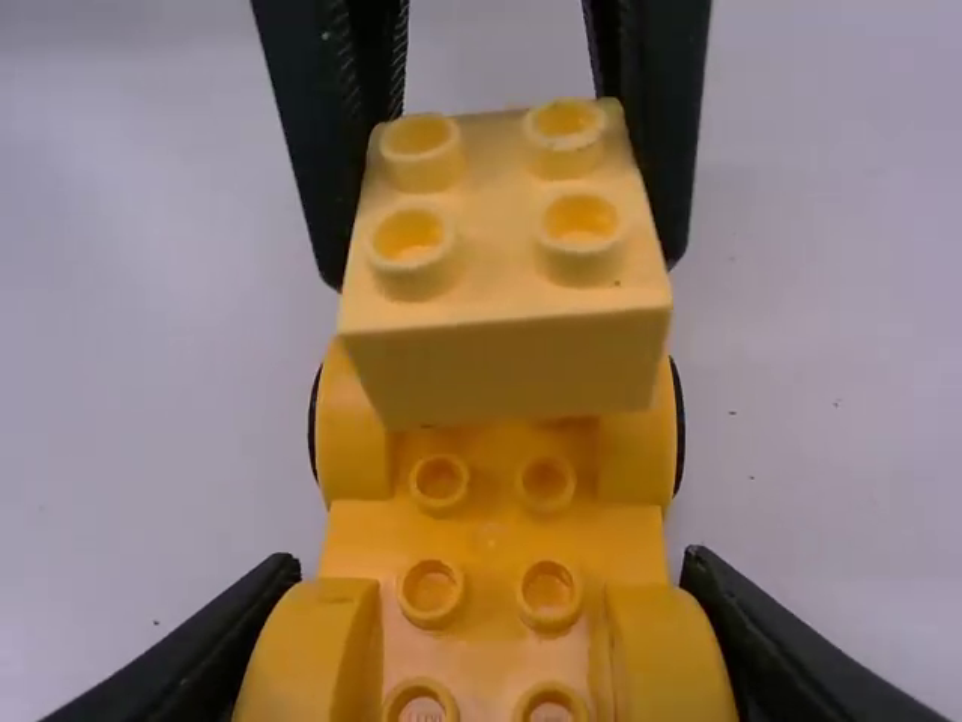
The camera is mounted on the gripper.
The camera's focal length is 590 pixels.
Q1. Before I do anything, I need to know how wide the pale block at (504, 354) is.
1: 6 cm 2: 3 cm
A1. 2

